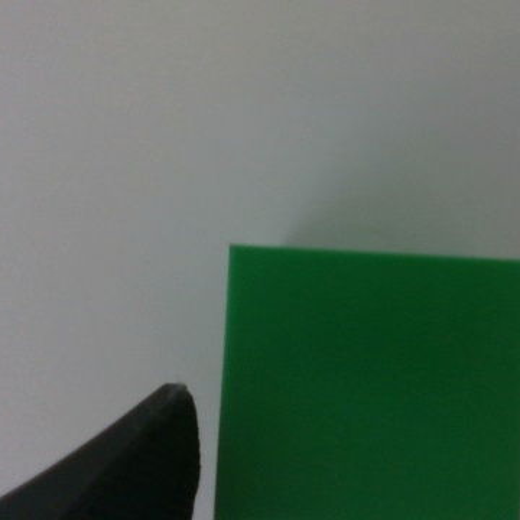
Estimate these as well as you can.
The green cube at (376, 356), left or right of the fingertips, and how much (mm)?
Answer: left by 4 mm
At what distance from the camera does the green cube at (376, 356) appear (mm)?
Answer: 114 mm
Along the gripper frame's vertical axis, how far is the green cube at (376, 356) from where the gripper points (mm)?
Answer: up by 15 mm
